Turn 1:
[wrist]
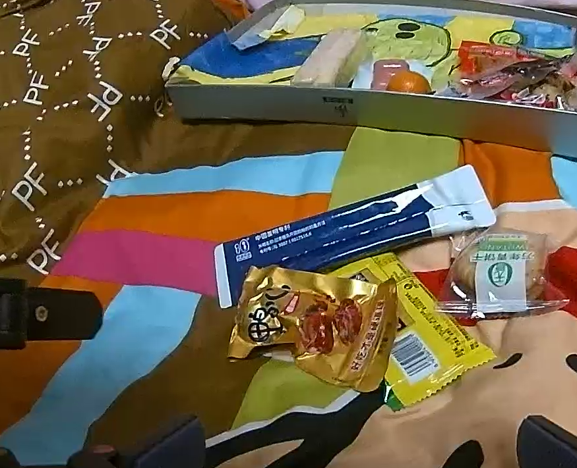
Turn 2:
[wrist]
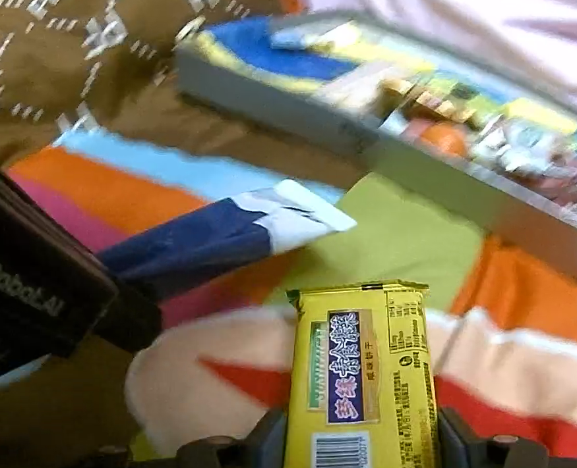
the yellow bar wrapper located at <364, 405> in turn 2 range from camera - 13.4 centimeters
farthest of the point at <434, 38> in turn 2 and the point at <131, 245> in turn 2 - the point at <434, 38> in turn 2
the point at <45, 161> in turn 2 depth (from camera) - 28.7 centimeters
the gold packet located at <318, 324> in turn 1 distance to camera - 24.9 centimeters
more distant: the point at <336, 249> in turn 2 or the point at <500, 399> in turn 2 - the point at <336, 249> in turn 2
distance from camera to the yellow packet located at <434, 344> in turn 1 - 22.3 centimeters
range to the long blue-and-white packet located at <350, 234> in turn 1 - 28.9 centimeters
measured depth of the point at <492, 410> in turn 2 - 18.1 centimeters
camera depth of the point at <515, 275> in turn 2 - 23.3 centimeters
